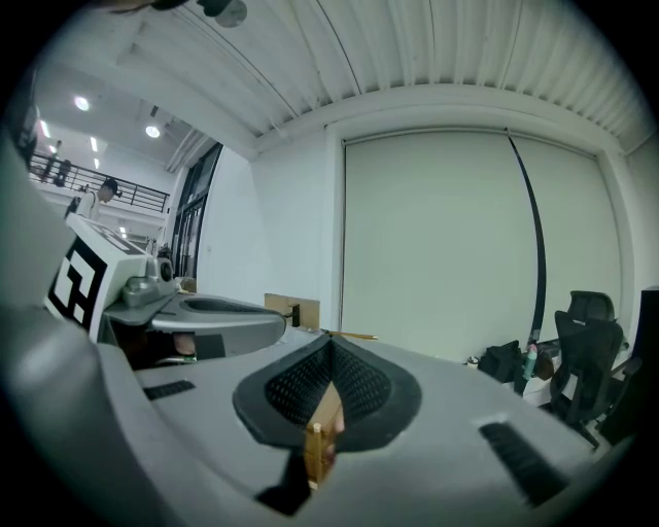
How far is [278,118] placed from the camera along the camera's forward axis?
1436mm

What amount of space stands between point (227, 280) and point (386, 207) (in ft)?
6.45

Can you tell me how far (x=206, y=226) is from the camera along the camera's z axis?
2155 millimetres

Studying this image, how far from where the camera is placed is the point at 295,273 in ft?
4.26

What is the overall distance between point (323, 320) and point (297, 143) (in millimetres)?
1857

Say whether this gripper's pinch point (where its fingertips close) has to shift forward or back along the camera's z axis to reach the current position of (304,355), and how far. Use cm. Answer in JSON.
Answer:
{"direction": "back", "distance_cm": 3.2}

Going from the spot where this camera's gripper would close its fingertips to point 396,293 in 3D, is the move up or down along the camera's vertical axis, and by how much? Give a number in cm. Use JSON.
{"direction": "down", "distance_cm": 22.5}

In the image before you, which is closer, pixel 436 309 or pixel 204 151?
pixel 436 309

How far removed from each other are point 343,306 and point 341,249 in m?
0.48

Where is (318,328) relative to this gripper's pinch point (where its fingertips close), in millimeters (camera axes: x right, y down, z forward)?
(-89, 493, 1010)

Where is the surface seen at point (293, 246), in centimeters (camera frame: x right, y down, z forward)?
(-32.8, -9.8, 133.5)

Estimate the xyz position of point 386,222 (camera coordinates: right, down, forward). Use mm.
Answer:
(450, -283, 1201)

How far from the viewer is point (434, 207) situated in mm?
1059

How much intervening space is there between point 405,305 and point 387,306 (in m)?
0.13

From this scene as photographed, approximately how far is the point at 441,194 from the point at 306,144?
1421mm

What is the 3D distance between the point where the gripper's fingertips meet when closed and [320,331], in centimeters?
105.2

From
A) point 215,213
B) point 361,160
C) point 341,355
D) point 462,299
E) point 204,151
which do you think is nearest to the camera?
point 341,355

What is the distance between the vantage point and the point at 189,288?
2193mm

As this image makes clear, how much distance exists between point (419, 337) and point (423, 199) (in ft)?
3.55

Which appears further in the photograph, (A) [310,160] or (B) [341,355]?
(A) [310,160]

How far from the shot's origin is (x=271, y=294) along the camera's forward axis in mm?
1374

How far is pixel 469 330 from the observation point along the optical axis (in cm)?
86.4

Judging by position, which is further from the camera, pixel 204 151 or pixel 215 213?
pixel 204 151

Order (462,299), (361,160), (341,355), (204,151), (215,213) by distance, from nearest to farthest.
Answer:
(341,355) → (462,299) → (361,160) → (215,213) → (204,151)

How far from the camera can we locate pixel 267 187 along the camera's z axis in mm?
1594

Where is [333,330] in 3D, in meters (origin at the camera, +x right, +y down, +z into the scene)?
(0.015, 0.577, 1.145)

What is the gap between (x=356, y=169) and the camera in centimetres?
136.4
